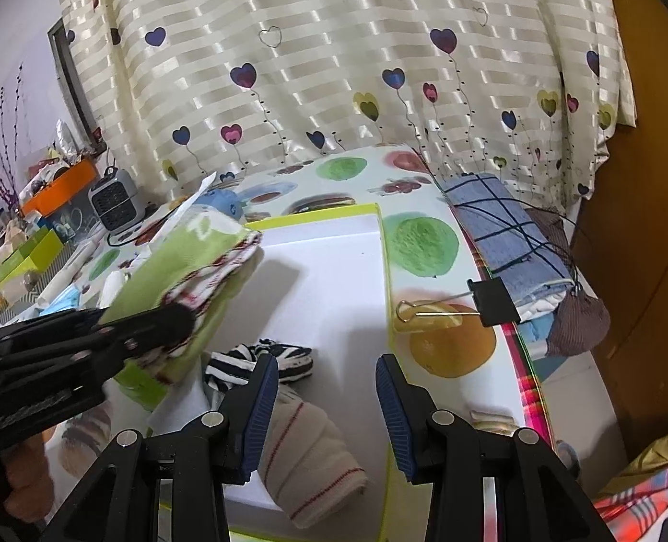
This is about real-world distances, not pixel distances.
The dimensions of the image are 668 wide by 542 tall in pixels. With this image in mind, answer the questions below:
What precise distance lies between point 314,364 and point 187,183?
64.7 cm

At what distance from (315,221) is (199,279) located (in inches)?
6.77

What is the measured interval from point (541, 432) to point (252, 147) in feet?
2.327

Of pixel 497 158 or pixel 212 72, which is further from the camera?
pixel 497 158

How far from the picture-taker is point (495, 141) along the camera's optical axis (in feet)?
1.969

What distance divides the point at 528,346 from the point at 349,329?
49.2cm

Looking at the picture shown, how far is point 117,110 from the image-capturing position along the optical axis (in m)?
0.477

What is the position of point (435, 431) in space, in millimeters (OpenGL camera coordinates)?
(29, -44, -70)

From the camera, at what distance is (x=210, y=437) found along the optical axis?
6.3cm

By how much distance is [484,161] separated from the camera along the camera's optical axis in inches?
25.28

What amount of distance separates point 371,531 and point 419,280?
0.627ft

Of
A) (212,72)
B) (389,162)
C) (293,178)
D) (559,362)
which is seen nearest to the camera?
(389,162)

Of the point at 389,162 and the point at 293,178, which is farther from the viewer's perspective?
the point at 293,178

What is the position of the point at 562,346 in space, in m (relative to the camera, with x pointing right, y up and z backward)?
(0.470, -0.146, -0.454)

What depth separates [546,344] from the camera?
48.2cm

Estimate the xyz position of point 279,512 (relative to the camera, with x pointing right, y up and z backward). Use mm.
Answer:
(-29, -133, -121)

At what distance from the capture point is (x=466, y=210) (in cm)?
58.1

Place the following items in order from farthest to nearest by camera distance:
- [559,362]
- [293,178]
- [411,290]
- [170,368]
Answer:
[559,362], [293,178], [411,290], [170,368]

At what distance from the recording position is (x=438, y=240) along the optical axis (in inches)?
10.82

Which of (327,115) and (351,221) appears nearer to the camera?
(351,221)

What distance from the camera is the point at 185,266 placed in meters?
0.151

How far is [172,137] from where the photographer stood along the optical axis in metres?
0.570

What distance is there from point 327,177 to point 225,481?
1.431 feet
